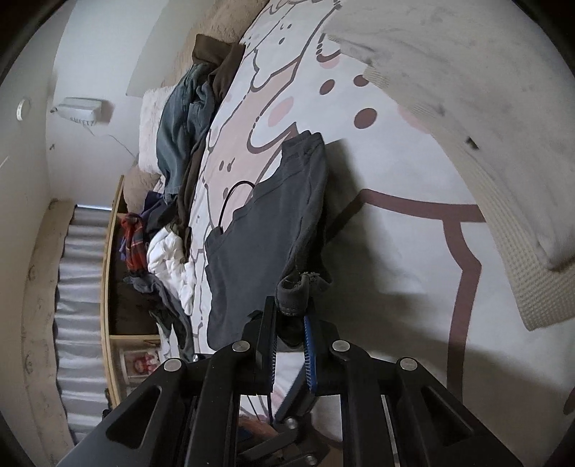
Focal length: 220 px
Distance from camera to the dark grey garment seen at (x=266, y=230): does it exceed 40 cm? Nope
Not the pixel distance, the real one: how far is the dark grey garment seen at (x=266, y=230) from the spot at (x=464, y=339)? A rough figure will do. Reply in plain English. A string stretched from the dark grey garment seen at (x=266, y=230) to the spot at (x=464, y=339) would measure 23 cm.
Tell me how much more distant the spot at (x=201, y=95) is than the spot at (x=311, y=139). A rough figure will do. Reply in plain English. The offset in depth of the spot at (x=201, y=95) relative to the spot at (x=311, y=139) is 31 cm.
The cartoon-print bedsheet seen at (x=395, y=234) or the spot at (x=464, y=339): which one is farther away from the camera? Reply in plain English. Ranking the cartoon-print bedsheet seen at (x=395, y=234) and the spot at (x=464, y=339) by depth, the farther comes out as the cartoon-print bedsheet seen at (x=395, y=234).
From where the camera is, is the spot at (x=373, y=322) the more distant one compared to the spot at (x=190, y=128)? Nope
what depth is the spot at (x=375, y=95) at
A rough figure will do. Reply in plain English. Relative to the camera, the spot at (x=375, y=95) sits at a depth of 16 cm.
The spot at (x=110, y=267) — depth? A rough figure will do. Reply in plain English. The spot at (x=110, y=267) appears at a camera distance of 81 cm.
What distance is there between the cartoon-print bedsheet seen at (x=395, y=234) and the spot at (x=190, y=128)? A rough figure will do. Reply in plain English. Measured point to point, the cartoon-print bedsheet seen at (x=395, y=234) and the spot at (x=190, y=128) are 67 cm apart.
